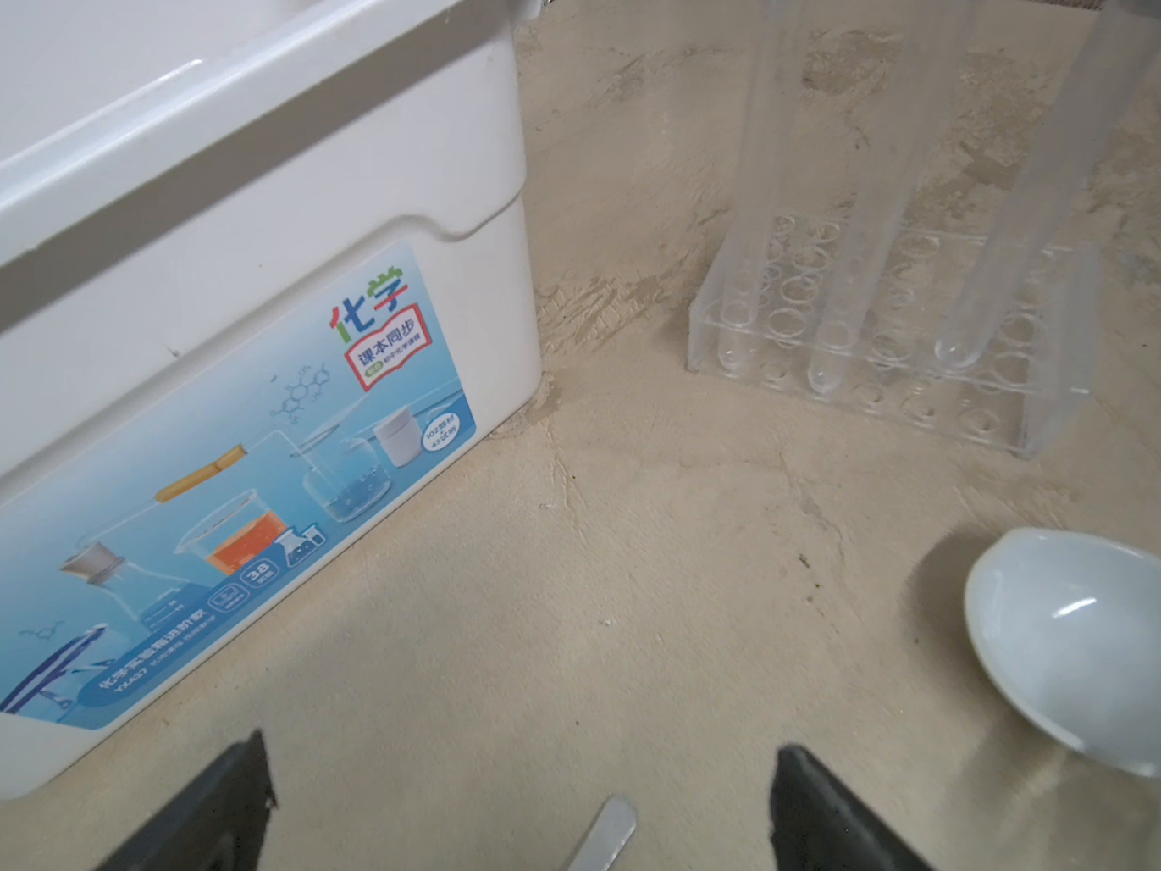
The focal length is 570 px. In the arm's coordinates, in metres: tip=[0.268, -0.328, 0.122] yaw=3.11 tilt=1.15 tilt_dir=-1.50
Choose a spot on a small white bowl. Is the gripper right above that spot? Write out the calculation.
Small white bowl: pixel (1111, 645)
Going straight down, the gripper lands at: (584, 853)
Offset right in the picture ≈ 0.161 m
Offset up in the picture ≈ 0.043 m
Picture right, in the arm's axes = (cos(yaw), sin(yaw)) = (cos(3.11), sin(3.11)) = (-1.000, 0.032)
Picture up, in the arm's axes = (-sin(yaw), cos(yaw)) = (-0.032, -1.000)
Move = offset right * picture right + offset up * picture up = 0.161 * (-1.000, 0.032) + 0.043 * (-0.032, -1.000) = (-0.162, -0.038) m
Target = tip + move = (0.268, -0.328) + (-0.162, -0.038) = (0.106, -0.366) m
Distance to move = sqrt((-0.162)^2 + (-0.038)^2) = 0.166 m
Lined up (within 0.02 m)? 0.166 >= 0.02, so no
